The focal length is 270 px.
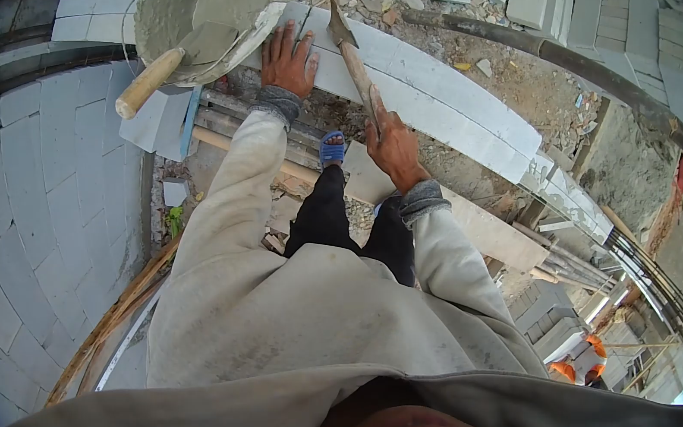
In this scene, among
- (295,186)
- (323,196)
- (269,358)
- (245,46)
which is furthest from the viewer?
(295,186)

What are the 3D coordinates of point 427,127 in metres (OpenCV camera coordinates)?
(0.176, -0.175, 0.504)

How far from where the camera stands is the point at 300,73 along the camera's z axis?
1.342 ft

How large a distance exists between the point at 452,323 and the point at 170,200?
1962mm

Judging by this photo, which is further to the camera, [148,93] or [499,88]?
[499,88]

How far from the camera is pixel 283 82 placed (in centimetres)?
41.1

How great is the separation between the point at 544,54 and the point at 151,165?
2.21 metres

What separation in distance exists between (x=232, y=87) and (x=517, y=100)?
175.1 cm

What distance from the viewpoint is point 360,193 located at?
134.4 cm

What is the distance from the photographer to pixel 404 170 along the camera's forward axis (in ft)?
1.41

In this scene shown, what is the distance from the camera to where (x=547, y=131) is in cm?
137.4

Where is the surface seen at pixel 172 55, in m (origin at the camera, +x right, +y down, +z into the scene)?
(-0.221, -0.204, 0.247)

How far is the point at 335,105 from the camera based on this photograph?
1441mm

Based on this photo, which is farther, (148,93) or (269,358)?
(148,93)

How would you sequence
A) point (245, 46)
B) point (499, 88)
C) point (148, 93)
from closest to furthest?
1. point (148, 93)
2. point (245, 46)
3. point (499, 88)

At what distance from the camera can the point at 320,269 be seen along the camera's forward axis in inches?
13.99

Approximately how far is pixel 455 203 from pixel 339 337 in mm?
1401

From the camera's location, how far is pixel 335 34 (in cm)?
36.0

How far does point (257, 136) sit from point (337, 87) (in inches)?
7.12

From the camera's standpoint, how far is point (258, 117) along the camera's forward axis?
15.62 inches

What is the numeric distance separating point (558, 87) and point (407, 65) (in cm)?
166.7

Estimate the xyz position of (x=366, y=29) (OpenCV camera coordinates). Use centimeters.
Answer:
(4.7, -33.5, 39.8)

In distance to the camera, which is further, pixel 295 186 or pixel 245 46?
pixel 295 186
